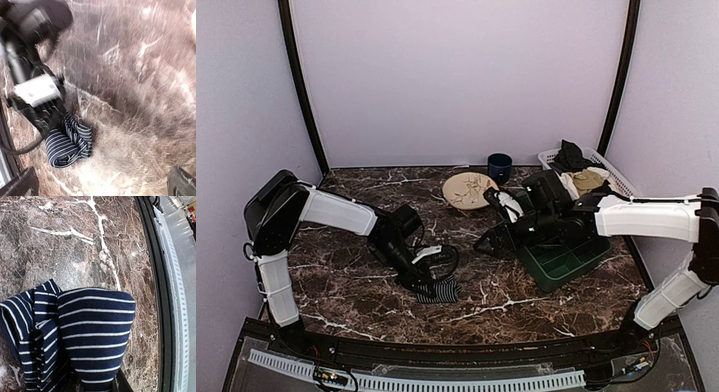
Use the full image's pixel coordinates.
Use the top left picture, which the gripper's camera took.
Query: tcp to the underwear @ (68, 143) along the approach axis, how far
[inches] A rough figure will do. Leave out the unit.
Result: 5
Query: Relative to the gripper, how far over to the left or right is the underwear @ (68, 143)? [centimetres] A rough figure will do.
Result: left 5
